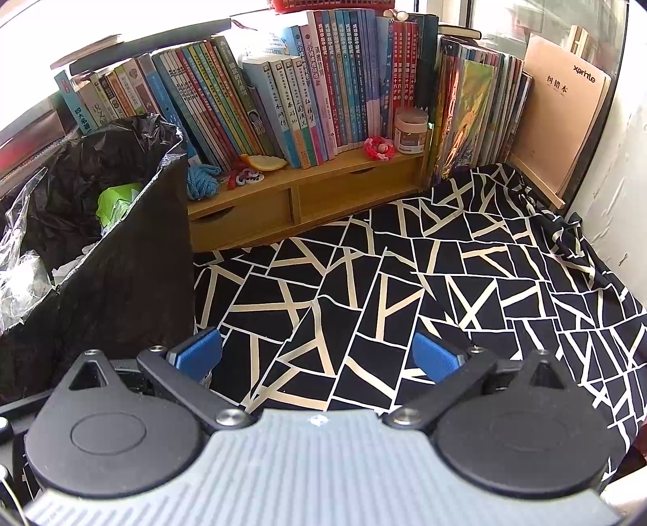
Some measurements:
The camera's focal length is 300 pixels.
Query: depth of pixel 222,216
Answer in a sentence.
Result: As far as I can tell, pixel 222,216 is 403 mm from the camera.
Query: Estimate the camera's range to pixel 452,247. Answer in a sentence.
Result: Relative to the camera, pixel 452,247 sits at a depth of 430 mm.
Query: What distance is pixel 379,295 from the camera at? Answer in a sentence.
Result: Measured from the camera, pixel 379,295 is 377 mm away.
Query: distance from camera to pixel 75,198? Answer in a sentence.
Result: Along the camera's viewing axis, pixel 75,198 is 254 mm out.
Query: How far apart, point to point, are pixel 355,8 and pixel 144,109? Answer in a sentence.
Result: In the real scene, pixel 355,8 and pixel 144,109 are separated by 323 mm, point to point.
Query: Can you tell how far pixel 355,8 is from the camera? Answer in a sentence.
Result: Pixel 355,8 sits 319 mm from the camera.
